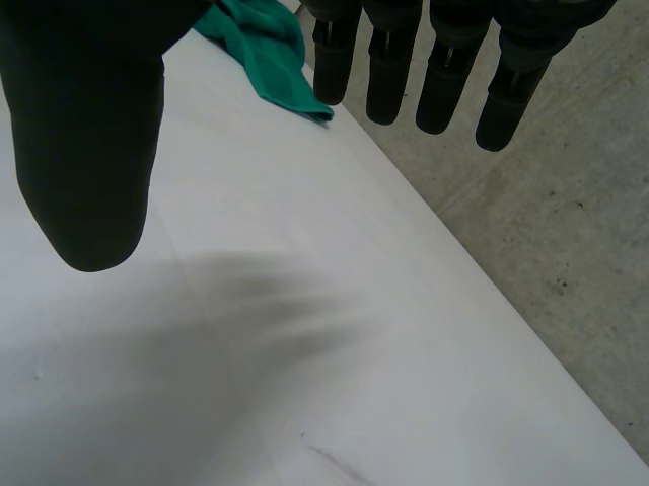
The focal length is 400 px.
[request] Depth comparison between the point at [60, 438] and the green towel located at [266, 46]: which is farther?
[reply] the green towel located at [266, 46]
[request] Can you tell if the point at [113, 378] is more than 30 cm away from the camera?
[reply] no
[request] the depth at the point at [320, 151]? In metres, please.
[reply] 0.511 m
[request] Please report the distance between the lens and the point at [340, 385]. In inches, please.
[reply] 9.2 in
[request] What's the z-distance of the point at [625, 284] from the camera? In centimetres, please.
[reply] 53.9 cm
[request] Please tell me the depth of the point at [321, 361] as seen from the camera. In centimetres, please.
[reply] 23.8 cm
